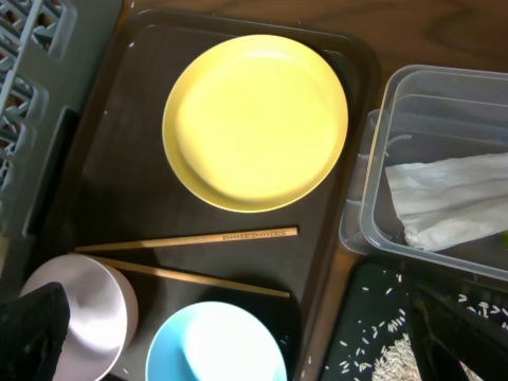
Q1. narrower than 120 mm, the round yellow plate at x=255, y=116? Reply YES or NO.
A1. NO.

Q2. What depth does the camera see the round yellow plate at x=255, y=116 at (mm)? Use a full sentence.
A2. Along the camera's viewing axis, the round yellow plate at x=255, y=116 is 361 mm out.

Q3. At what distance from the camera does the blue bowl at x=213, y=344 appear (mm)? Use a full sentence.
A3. Measured from the camera, the blue bowl at x=213, y=344 is 319 mm away.

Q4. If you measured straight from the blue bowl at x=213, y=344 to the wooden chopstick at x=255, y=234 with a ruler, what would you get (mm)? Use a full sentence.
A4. A straight line from the blue bowl at x=213, y=344 to the wooden chopstick at x=255, y=234 would be 110 mm long.

